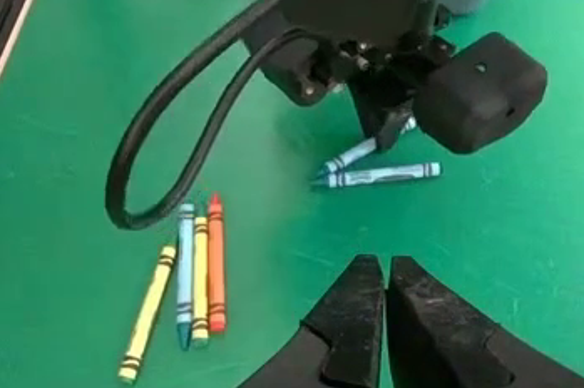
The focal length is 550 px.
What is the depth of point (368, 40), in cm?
20.6
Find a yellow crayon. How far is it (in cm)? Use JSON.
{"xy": [156, 290], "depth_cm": 30.7}
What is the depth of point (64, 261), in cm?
31.8
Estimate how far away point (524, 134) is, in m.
0.41
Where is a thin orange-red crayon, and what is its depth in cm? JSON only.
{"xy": [216, 223], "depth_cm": 33.5}
